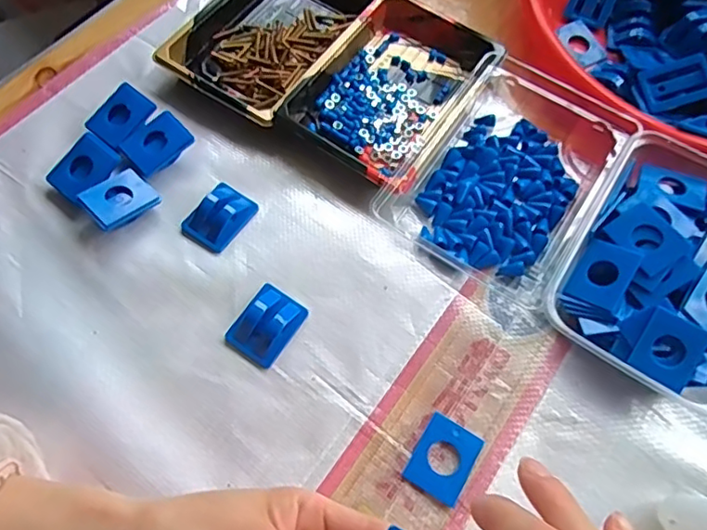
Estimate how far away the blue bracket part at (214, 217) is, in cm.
39.4
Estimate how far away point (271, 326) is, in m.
0.351
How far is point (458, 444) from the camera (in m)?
0.325
